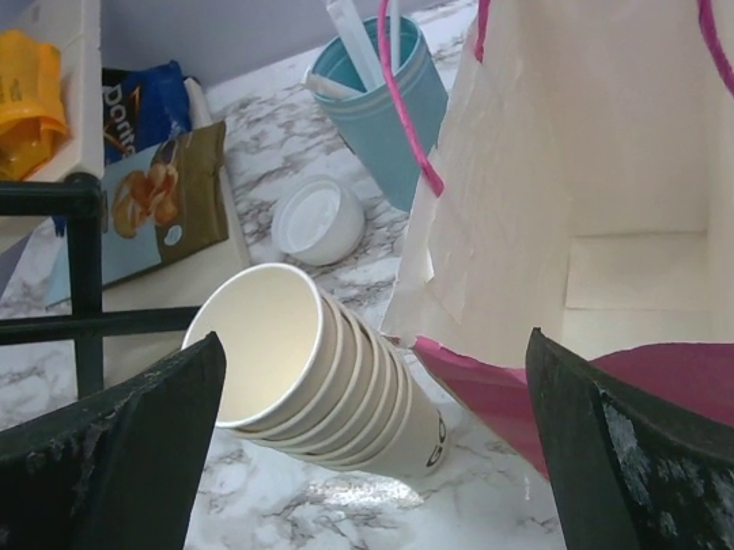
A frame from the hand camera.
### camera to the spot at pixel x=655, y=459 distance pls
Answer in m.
0.074 meters

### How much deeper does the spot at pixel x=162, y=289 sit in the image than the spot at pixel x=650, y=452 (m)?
0.592 meters

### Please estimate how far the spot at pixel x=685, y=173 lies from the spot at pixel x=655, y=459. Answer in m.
0.335 meters

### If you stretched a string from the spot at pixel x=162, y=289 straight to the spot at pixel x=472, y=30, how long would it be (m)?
0.544 meters

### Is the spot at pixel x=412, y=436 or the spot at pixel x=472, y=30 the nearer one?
The spot at pixel x=472, y=30

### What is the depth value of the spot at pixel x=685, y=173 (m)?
0.345 meters

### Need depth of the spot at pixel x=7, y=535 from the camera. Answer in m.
0.069 meters

